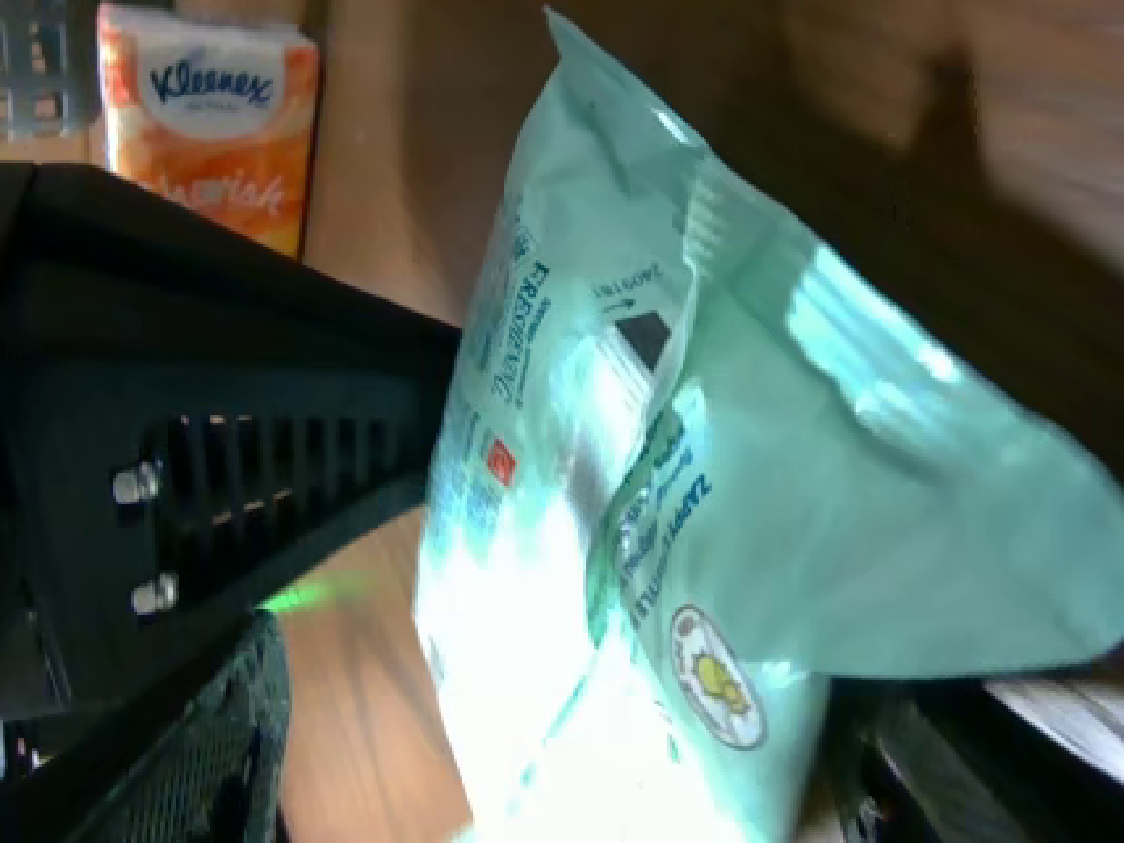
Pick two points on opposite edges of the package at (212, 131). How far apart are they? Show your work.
True size ≈ 5.1 cm
Endpoints: (106, 117), (311, 144)
Size in the image = √((311 − 106)² + (144 − 117)²) = 207 px
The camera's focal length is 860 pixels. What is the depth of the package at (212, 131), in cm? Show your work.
Distance = focal length × true size ÷ size in the image = 860 × 5.1 ÷ 207 = 21.2 cm
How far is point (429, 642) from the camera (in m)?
0.143
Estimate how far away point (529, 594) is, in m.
0.111
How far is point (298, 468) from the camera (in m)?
0.127
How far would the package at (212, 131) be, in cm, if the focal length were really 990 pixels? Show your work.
Distance = focal length × true size ÷ size in the image = 990 × 5.1 ÷ 207 = 24.4 cm
